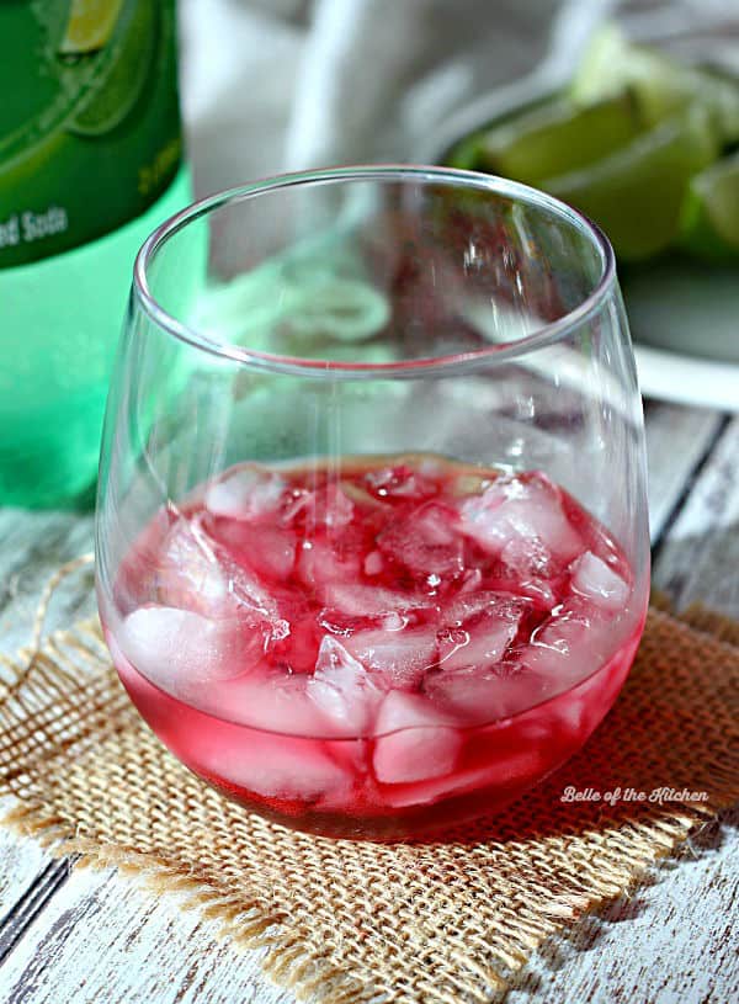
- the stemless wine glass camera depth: 38.7 centimetres.
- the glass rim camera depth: 32.1 centimetres.
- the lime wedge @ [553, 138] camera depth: 58.5 centimetres.
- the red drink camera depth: 34.5 centimetres.
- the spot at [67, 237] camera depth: 45.6 centimetres.
